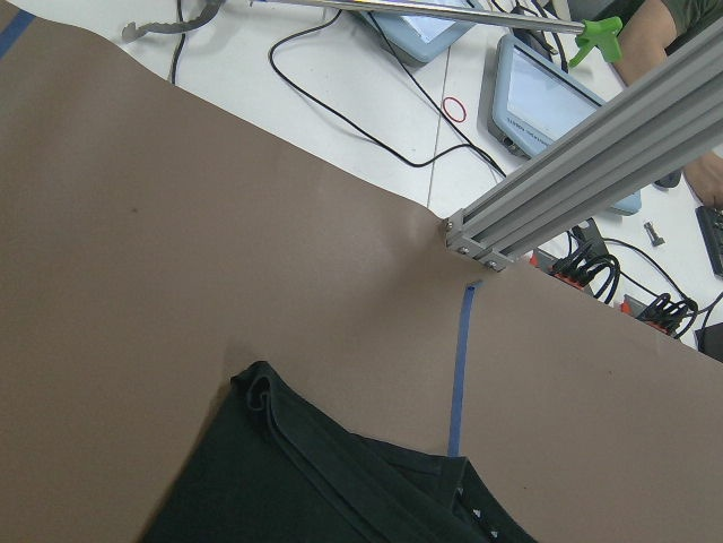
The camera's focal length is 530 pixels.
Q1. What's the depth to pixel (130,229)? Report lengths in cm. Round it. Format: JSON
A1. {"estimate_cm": 35}

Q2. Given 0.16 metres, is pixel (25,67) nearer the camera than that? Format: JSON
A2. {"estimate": false}

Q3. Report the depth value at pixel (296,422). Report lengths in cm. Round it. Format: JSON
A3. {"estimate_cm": 35}

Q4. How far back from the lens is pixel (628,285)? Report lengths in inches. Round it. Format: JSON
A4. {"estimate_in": 31}

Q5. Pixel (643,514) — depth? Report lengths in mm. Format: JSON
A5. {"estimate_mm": 475}

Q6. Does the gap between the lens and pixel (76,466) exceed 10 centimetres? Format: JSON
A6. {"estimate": true}

